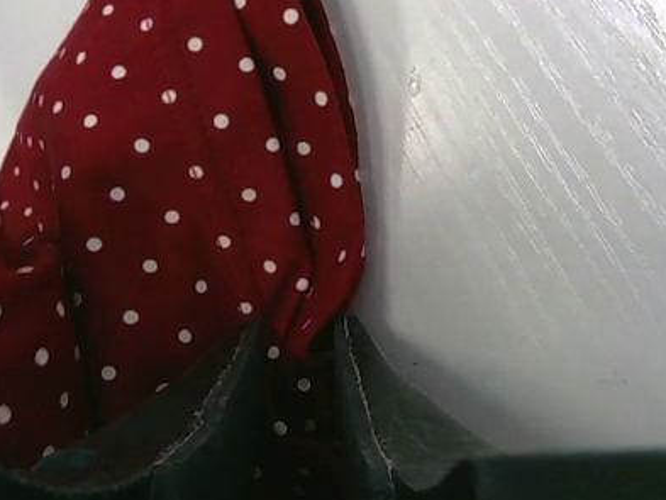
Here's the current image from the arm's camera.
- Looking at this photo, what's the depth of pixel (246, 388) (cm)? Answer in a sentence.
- The depth is 11.8 cm.
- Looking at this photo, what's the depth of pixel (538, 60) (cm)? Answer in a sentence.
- The depth is 11.4 cm.
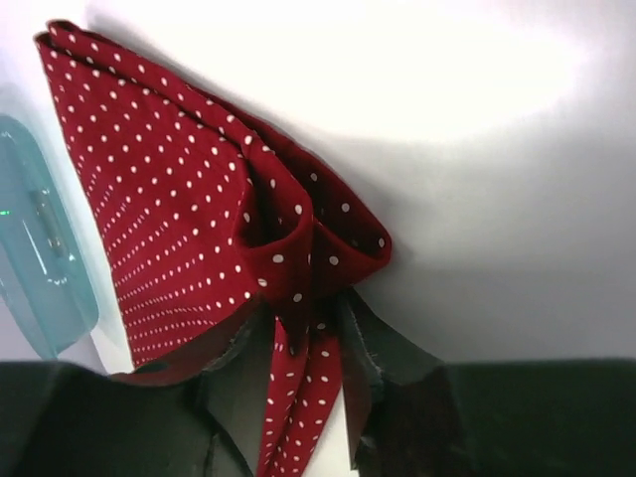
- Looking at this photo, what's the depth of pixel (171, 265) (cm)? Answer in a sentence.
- The depth is 21.0 cm.
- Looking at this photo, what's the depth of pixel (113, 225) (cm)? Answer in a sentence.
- The depth is 23.3 cm.
